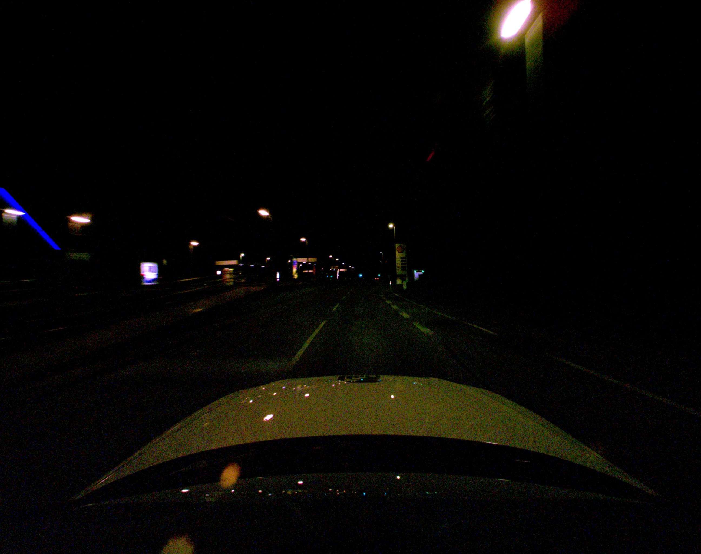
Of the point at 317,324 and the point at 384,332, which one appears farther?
the point at 317,324

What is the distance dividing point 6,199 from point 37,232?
156 inches

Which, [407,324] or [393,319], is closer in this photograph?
[407,324]

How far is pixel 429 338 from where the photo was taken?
6139 millimetres

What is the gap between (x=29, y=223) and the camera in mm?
29662

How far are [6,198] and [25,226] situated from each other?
3003 millimetres

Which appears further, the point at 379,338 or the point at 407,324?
the point at 407,324

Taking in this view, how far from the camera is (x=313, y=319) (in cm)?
937

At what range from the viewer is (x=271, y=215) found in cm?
1468

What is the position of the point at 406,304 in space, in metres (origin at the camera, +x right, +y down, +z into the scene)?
(2.70, 1.54, 14.00)

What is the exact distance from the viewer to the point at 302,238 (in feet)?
80.8

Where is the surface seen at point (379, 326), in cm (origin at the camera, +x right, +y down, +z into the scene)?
(70, 150, 777)

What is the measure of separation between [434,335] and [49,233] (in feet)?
180

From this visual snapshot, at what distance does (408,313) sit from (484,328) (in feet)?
12.8

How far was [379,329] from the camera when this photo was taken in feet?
23.8

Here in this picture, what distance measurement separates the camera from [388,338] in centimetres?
632

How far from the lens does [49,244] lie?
1240 inches

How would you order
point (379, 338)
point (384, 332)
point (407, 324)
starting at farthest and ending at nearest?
point (407, 324), point (384, 332), point (379, 338)

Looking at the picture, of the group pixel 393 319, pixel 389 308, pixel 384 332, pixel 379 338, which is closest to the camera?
pixel 379 338

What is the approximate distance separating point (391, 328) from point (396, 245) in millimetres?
32064

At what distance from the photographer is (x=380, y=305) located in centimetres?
1391

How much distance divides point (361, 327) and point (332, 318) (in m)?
2.20

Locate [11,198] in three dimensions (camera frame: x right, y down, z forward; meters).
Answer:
(-36.82, -8.06, 28.05)
